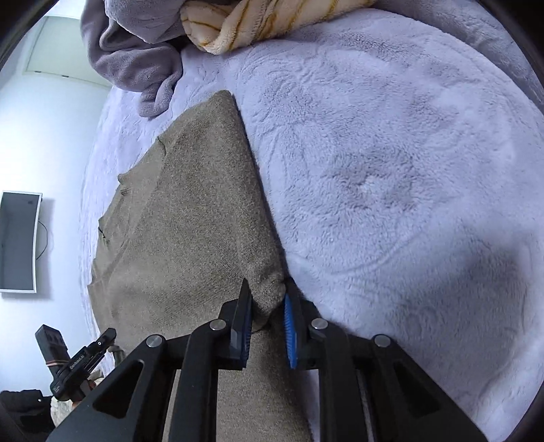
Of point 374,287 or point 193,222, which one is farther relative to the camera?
point 193,222

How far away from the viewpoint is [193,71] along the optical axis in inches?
7.19

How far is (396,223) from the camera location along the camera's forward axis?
0.07 m

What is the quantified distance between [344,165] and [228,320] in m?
0.08

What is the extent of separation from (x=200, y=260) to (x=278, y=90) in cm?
11.8

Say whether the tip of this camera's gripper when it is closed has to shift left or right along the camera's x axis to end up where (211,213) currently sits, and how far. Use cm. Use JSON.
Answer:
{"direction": "left", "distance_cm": 3.5}

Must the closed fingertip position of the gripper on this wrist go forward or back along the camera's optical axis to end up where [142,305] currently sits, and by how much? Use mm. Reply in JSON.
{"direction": "forward", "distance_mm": 33}

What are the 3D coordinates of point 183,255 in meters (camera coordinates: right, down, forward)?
(-0.058, 0.017, 0.134)

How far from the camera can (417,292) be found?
64 mm

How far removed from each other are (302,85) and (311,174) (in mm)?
58

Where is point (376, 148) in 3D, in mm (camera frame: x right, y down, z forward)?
(46, -35, 75)

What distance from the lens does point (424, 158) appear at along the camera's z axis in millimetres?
64

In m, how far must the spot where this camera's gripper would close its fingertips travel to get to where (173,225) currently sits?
0.08

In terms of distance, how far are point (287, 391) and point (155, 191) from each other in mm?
177

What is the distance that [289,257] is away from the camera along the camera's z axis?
0.329 feet

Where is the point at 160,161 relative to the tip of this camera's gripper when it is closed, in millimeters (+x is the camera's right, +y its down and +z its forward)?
(-103, -102, 38)

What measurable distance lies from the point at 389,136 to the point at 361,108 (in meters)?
0.02

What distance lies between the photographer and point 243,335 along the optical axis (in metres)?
0.07

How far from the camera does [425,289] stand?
0.204 ft

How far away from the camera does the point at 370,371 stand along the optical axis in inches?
2.19

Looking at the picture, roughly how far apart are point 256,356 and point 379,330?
0.217 ft

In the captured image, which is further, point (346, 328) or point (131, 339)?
point (131, 339)

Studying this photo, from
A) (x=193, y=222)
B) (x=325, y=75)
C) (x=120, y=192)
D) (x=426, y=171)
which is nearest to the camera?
(x=426, y=171)

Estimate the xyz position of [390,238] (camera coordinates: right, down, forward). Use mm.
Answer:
(48, 3, 72)

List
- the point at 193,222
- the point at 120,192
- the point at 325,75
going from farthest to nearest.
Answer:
1. the point at 120,192
2. the point at 193,222
3. the point at 325,75

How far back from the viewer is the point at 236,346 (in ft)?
0.22
